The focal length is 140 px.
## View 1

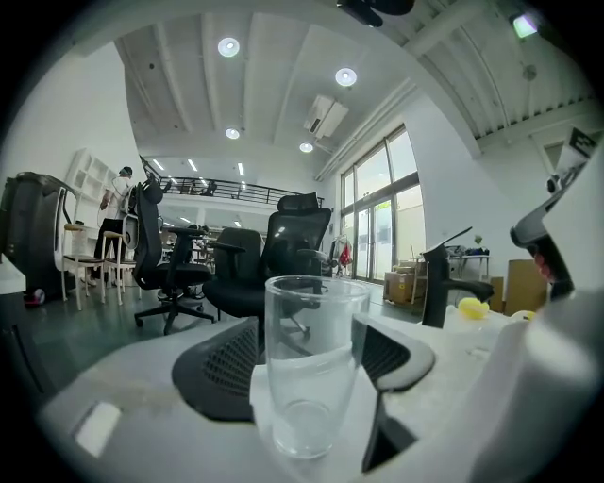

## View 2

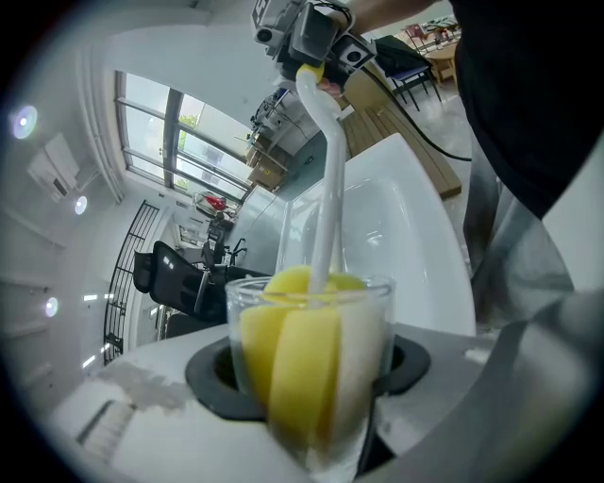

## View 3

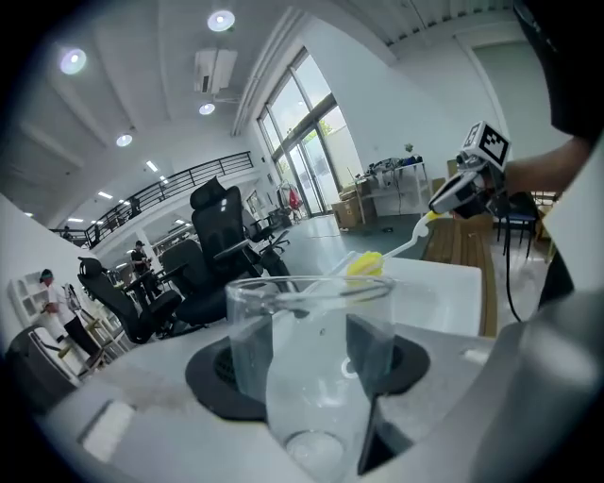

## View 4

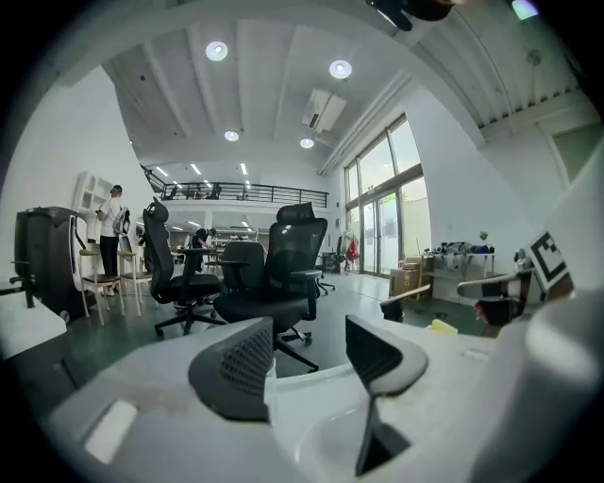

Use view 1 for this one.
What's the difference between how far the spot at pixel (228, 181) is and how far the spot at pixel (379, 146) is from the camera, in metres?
Something like 1.54 meters.

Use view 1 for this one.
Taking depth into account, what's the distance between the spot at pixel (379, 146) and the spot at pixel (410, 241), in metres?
They're about 3.10 meters apart.

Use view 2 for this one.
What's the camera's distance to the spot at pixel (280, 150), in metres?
Around 2.17 meters.

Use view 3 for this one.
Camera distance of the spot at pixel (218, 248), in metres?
0.94 meters, roughly.

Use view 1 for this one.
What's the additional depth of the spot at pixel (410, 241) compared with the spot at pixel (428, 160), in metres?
0.77 meters behind.

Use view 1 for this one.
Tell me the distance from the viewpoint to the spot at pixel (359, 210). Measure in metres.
Maybe 4.51 meters.

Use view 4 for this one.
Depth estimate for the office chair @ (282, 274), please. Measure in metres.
It's about 1.03 meters away.

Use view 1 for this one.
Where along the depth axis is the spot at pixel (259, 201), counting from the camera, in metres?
Its depth is about 5.55 meters.

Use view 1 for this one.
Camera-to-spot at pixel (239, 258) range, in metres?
It's 0.96 meters away.

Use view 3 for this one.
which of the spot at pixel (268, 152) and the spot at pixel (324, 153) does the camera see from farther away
I think the spot at pixel (268, 152).

